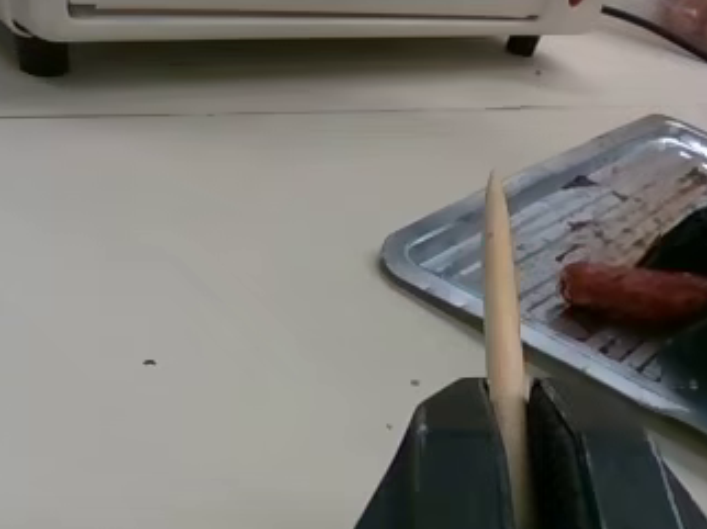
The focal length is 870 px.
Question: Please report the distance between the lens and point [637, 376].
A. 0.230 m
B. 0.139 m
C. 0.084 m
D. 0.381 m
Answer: A. 0.230 m

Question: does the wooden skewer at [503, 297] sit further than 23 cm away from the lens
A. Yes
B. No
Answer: B. No

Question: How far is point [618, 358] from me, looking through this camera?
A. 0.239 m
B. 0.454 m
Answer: A. 0.239 m

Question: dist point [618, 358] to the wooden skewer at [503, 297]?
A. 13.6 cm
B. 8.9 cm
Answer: A. 13.6 cm

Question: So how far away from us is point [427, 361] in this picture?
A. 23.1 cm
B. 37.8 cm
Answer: A. 23.1 cm

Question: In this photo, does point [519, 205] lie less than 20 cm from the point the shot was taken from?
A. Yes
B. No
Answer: B. No

